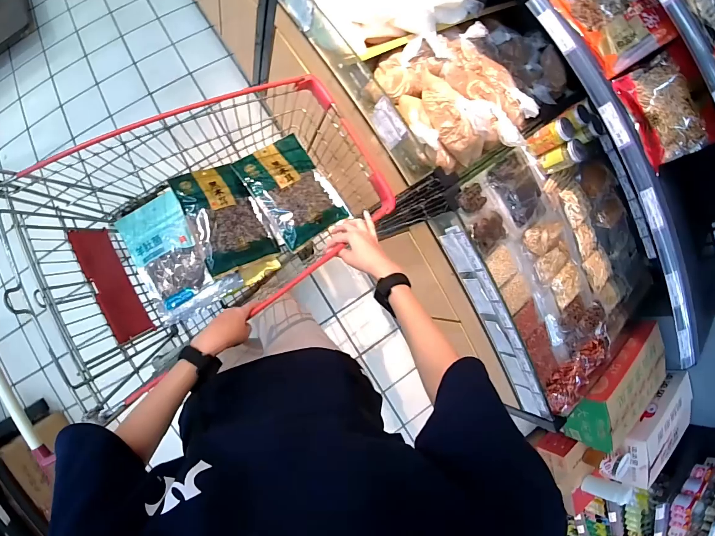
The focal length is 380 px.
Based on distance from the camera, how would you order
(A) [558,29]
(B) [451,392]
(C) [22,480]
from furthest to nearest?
(C) [22,480], (A) [558,29], (B) [451,392]

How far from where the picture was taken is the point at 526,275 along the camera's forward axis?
89.2 centimetres

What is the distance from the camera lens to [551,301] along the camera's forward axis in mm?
923

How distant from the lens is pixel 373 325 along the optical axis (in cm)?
157.9

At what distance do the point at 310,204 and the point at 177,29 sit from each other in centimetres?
129.1

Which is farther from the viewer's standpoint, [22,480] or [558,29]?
[22,480]

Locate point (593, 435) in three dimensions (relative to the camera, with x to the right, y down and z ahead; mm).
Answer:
(754, 538, 936)

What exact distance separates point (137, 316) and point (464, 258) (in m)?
0.747

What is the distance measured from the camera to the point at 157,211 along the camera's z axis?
85.1 cm

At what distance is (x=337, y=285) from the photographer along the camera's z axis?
1574 millimetres

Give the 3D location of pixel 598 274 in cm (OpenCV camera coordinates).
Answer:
(70.6, 4.0, 94.6)

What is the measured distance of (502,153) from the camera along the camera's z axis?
0.836 m

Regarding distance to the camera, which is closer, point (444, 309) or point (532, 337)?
point (532, 337)

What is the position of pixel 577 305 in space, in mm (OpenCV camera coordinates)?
(610, 118, 921)

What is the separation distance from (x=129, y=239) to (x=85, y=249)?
0.196 meters

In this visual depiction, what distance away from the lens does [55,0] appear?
121.5 centimetres

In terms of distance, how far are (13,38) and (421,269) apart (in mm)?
2368

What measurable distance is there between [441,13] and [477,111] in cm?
29.4

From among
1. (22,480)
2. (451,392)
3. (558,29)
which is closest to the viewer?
(451,392)

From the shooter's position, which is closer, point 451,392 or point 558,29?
point 451,392

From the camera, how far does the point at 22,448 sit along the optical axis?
29.58 inches

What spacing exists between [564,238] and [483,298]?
322 mm

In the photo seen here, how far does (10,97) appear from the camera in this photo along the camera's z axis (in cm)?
113.0
